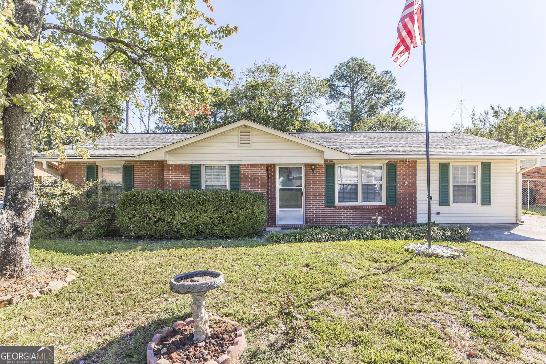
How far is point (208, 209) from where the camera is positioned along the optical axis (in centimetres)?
762

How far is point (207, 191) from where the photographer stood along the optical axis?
7801 mm

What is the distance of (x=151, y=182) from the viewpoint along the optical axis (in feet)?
30.0

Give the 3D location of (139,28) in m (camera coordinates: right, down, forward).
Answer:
(-3.23, -3.71, 6.11)

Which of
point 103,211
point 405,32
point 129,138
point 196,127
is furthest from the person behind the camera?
point 196,127

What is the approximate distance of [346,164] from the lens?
9.19m

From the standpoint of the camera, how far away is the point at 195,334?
2680 mm

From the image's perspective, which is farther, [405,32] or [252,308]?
[405,32]

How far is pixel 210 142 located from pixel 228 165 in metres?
0.98

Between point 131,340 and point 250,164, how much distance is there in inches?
252

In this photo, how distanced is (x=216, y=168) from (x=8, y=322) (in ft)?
20.8

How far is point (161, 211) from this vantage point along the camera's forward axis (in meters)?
7.60

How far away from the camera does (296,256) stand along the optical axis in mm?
5684

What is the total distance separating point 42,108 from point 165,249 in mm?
3830

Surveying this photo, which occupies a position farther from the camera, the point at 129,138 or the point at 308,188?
the point at 129,138

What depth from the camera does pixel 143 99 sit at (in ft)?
31.0

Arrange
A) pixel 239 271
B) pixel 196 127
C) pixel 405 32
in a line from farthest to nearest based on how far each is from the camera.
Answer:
1. pixel 196 127
2. pixel 405 32
3. pixel 239 271

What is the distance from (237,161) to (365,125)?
73.7 ft

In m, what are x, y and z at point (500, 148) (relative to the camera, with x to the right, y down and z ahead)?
(8.30, -1.21, 9.23)

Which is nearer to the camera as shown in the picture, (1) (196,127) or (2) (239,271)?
(2) (239,271)

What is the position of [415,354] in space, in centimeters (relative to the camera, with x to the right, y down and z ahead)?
(146, 177, 259)

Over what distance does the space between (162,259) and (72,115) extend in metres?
5.00

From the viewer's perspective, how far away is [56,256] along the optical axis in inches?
224
